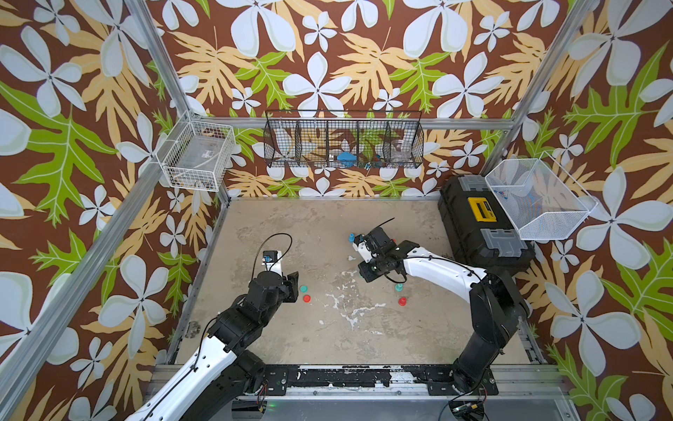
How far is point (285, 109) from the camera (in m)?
0.928
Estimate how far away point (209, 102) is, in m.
0.908
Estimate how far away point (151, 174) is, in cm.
72.5
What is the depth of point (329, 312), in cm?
89.4
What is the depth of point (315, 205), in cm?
121.2
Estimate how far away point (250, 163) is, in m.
1.110
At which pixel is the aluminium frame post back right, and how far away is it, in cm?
(529, 106), 88.4 cm
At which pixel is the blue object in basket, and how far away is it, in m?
(347, 158), 0.965 m
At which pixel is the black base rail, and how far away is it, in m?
(275, 380), 0.758 m
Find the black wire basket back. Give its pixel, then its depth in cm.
(348, 139), 100.5 cm
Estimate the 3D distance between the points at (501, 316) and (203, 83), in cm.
106.0
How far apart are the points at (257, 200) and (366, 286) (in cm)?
69.2
